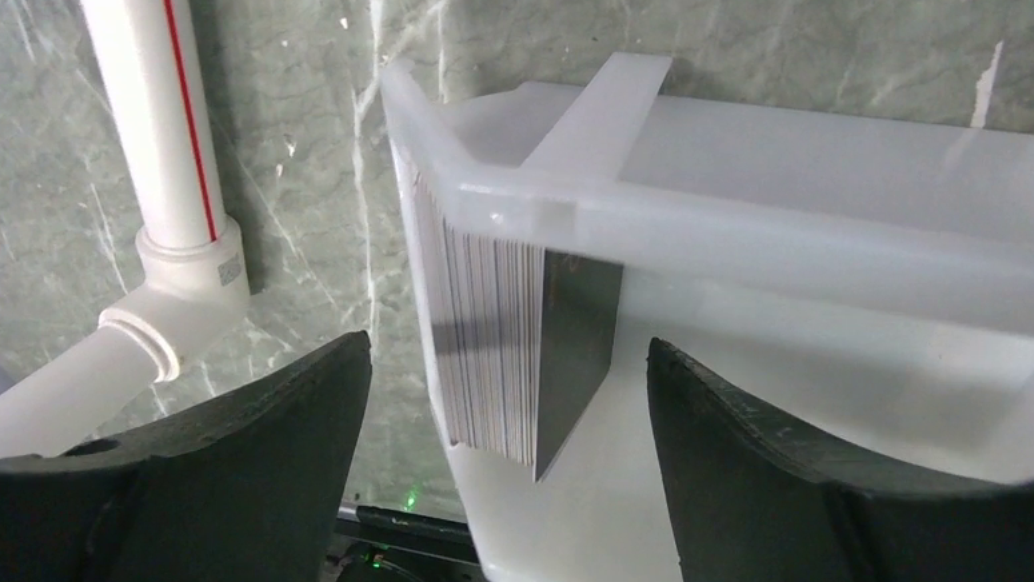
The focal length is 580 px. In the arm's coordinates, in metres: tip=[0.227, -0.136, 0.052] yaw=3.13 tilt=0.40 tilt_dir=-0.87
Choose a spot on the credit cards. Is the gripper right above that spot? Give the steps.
Credit cards: at (494, 343)
Spot straight below the gripper: (507, 347)
Offset right in the image ≈ 0.002 m
Offset up in the image ≈ 0.011 m
Image right, in the arm's axes = (cos(yaw), sin(yaw)) = (cos(3.13), sin(3.13)) = (-1.000, 0.012)
Image up, in the arm's axes = (-sin(yaw), cos(yaw)) = (-0.012, -1.000)
Move = offset right × image right + offset up × image up = 0.002 × (-1.000, 0.012) + 0.011 × (-0.012, -1.000) = (-0.002, -0.011) m
Goal = tip + move = (0.227, -0.136) + (-0.002, -0.011) = (0.225, -0.147) m
Length of the move = √((-0.002)² + (-0.011)²) = 0.011 m
Lined up (within 0.02 m)? 0.011 < 0.02, so yes
